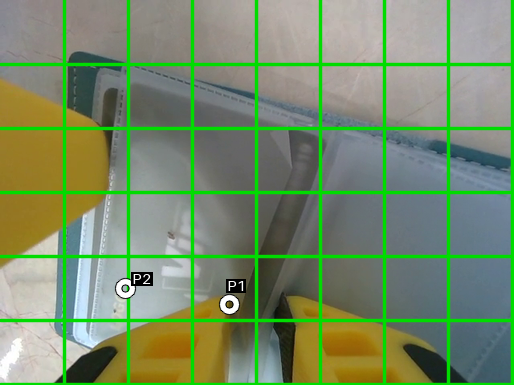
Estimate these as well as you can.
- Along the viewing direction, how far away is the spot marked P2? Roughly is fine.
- The image puts the spot marked P2 at a depth of 10 cm.
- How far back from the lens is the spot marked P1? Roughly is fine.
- The spot marked P1 has a depth from the camera of 9 cm.
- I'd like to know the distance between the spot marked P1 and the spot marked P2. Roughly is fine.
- The direct distance between the spot marked P1 and the spot marked P2 works out to 3 cm.
